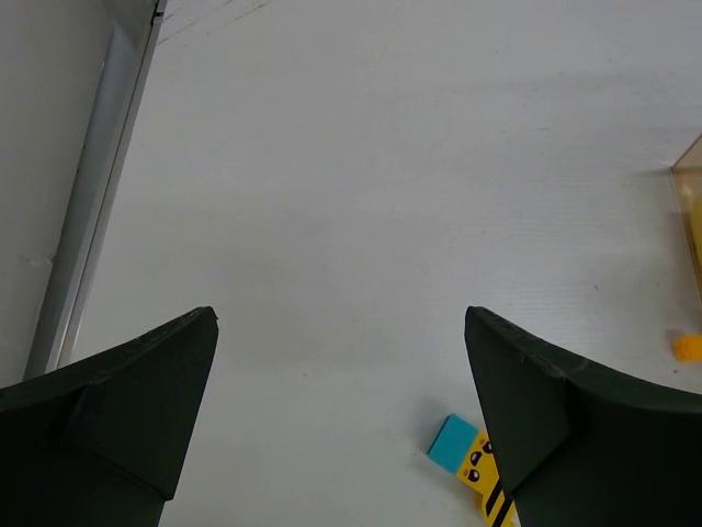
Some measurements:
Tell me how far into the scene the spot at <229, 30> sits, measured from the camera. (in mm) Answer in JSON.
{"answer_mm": 468}
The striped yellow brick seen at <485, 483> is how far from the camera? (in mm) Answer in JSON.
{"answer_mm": 254}
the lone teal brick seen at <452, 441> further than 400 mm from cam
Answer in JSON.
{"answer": false}
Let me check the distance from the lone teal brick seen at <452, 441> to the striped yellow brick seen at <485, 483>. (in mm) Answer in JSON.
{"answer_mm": 29}
